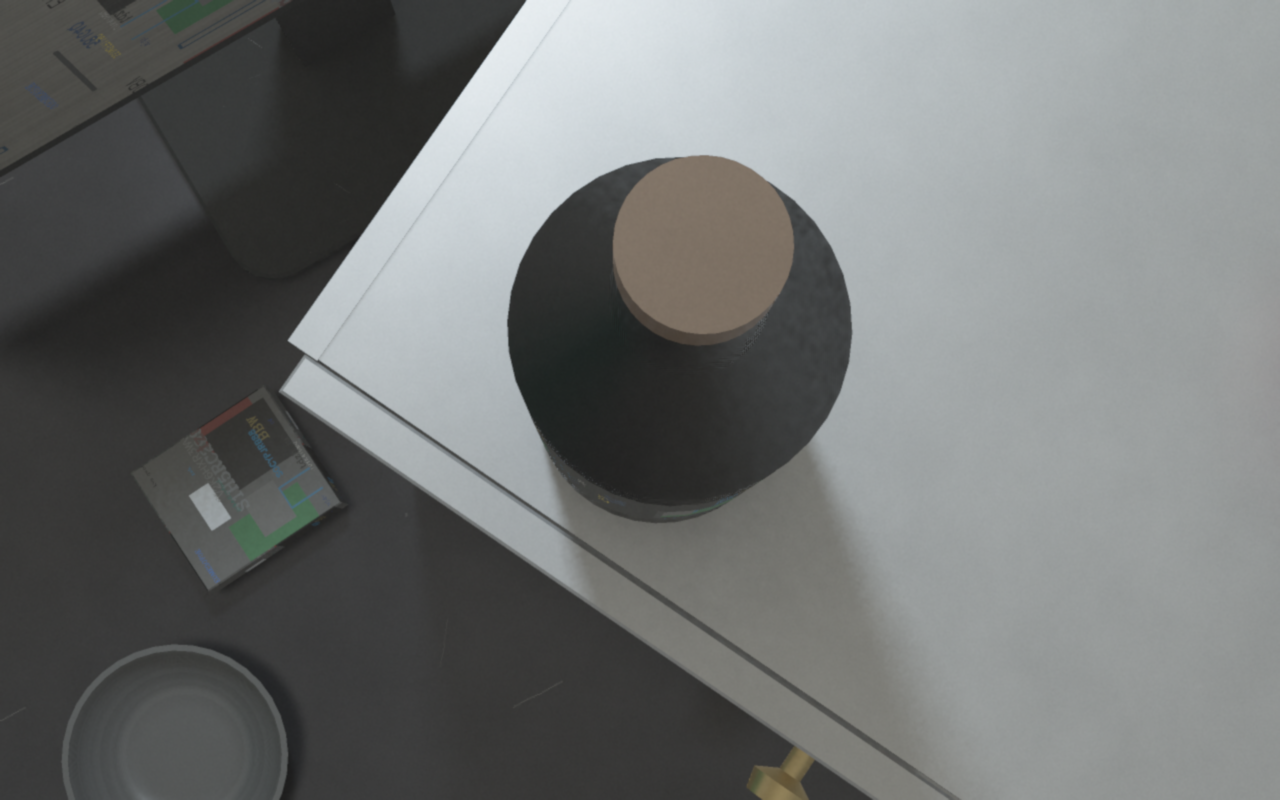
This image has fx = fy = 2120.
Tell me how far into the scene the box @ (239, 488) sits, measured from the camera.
42.0 in.

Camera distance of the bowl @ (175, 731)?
42.5 in.

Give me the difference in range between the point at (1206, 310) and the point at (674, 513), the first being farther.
3.9 in.

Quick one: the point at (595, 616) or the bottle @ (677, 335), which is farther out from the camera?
The point at (595, 616).

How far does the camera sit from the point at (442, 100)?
43.4 in.

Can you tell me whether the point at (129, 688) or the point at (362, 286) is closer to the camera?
The point at (362, 286).

